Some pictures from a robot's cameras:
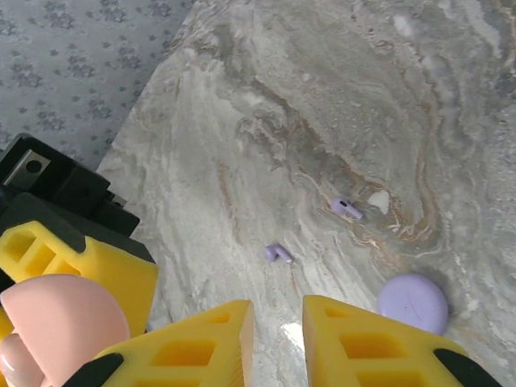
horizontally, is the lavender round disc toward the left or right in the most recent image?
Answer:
Right.
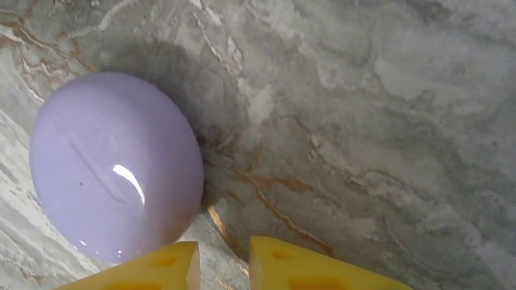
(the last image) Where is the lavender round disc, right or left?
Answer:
Left.
